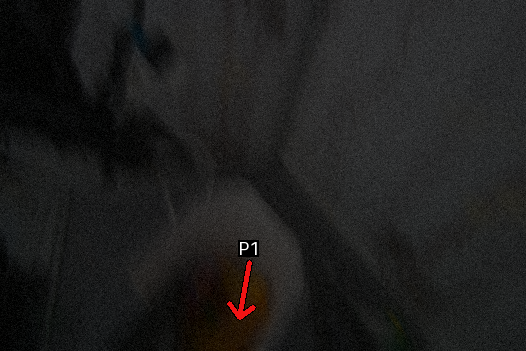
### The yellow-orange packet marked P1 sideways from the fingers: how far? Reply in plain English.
Centering the tool tip on the yellow-orange packet marked P1 calls for a sideways translation of 0.007 m left.

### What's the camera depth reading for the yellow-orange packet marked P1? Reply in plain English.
The distance between the lens and the yellow-orange packet marked P1 is 0.320 m.

